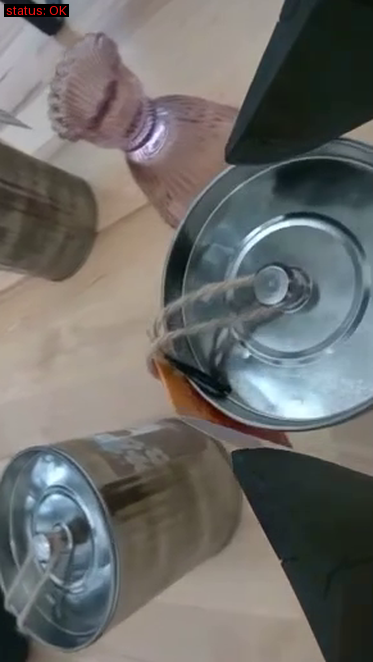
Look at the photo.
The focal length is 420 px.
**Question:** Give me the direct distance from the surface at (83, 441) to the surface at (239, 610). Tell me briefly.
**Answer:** That's roughly 122 mm.

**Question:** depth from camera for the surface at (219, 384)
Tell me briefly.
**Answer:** Somewhere near 122 mm.

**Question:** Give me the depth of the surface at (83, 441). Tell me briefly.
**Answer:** 172 mm from the camera.

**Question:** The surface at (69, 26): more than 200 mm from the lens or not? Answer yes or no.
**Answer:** Yes

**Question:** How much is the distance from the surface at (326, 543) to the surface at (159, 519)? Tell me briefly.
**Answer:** 110 mm

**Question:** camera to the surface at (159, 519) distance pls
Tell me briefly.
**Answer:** Approximately 160 mm.

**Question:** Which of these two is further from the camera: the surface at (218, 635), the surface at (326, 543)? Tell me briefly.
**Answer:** Farther: the surface at (218, 635)

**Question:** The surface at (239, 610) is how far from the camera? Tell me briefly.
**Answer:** Depth: 206 mm.

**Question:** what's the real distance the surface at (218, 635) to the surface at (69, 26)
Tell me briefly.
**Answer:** The distance is about 409 mm.

